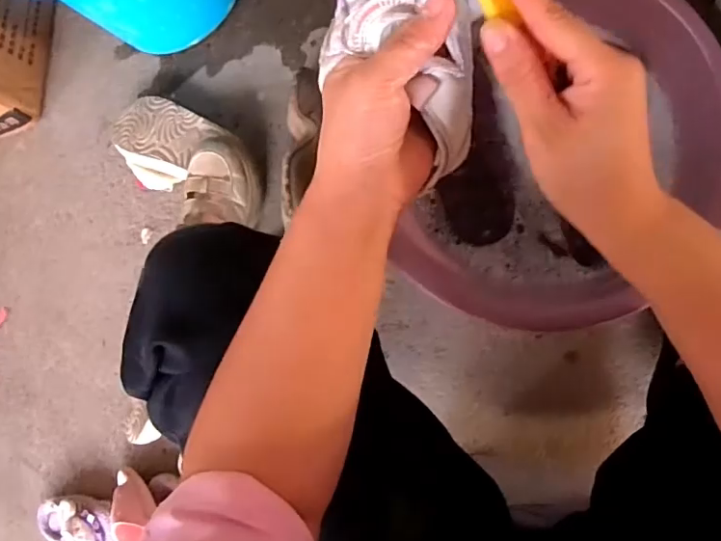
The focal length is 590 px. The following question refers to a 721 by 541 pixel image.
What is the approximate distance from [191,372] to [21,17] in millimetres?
933

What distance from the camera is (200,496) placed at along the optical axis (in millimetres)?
277

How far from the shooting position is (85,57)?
974 millimetres

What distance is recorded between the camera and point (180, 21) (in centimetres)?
80.6

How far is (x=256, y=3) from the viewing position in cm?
87.4

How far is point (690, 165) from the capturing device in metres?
0.65

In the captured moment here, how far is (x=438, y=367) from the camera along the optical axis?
0.78 meters

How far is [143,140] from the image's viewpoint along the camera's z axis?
854 mm

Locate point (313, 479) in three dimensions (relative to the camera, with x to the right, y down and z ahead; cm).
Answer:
(-2.7, 11.7, 31.5)

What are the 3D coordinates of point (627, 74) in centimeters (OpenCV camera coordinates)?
(11.1, -7.9, 21.8)

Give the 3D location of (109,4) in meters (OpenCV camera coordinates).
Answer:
(-0.358, -0.358, 0.713)

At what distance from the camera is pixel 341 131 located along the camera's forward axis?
261 mm

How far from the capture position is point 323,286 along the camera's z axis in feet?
0.94
